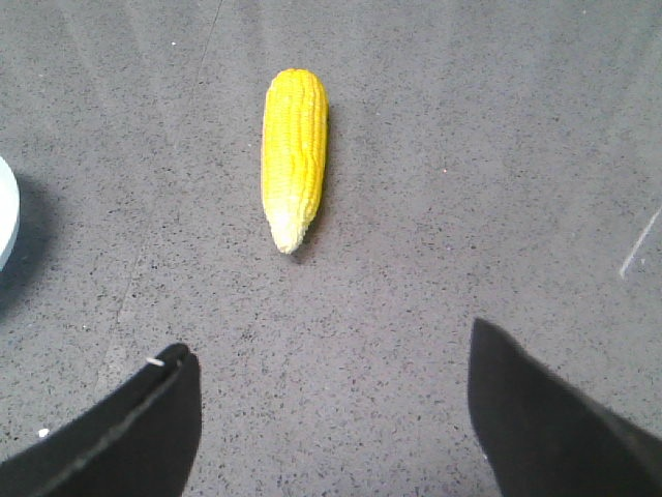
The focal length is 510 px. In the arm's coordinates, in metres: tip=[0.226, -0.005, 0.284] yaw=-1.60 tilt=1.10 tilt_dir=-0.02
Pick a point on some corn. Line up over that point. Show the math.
Corn: pixel (295, 106)
Spot straight below the gripper: below the image
Offset right in the image ≈ -0.032 m
Offset up in the image ≈ 0.285 m
Image right, in the arm's axes = (cos(yaw), sin(yaw)) = (cos(-1.60), sin(-1.60)) = (-0.029, -1.000)
Image up, in the arm's axes = (-sin(yaw), cos(yaw)) = (1.000, -0.029)
Move = offset right × image right + offset up × image up = -0.032 × (-0.029, -1.000) + 0.285 × (1.000, -0.029) = (0.286, 0.024) m
Goal = tip + move = (0.226, -0.005) + (0.286, 0.024) = (0.512, 0.019) m
Length of the move = √(0.286² + 0.024²) = 0.287 m
Lined up to begin with (within 0.02 m)? 0.287 ≥ 0.02, so no
